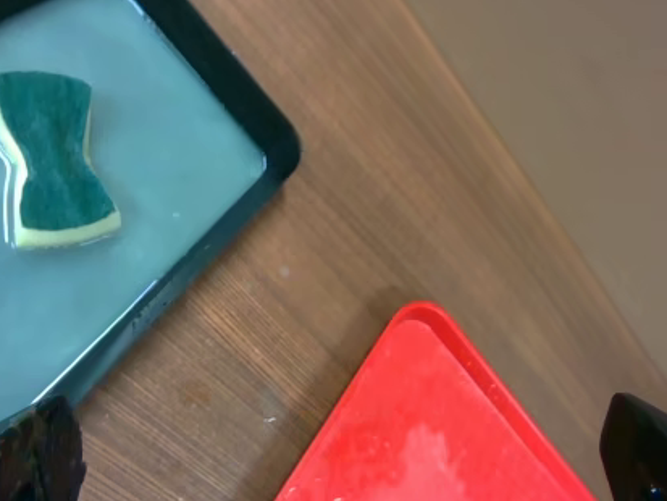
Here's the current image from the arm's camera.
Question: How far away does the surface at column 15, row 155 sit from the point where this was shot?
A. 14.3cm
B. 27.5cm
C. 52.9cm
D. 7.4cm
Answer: B.

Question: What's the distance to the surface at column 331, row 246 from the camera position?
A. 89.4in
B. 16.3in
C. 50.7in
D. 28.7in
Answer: B.

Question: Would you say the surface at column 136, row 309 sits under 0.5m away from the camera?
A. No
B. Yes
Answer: B.

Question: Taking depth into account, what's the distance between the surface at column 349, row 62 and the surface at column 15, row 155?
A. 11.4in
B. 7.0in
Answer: A.

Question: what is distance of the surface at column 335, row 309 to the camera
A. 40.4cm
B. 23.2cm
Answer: A.

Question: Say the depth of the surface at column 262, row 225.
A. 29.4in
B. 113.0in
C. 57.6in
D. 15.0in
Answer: D.

